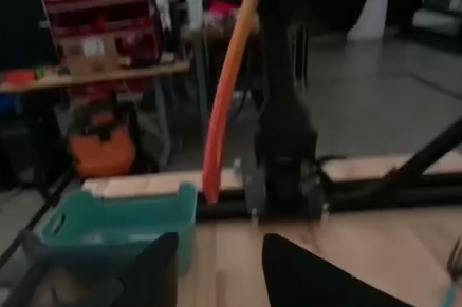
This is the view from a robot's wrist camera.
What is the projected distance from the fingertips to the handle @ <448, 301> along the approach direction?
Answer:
0.211 meters
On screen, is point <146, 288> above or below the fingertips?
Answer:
below
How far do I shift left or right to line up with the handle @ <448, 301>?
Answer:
right by 0.265 meters
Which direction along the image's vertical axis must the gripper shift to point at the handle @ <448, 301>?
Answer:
down
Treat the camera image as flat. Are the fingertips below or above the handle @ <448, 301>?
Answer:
above
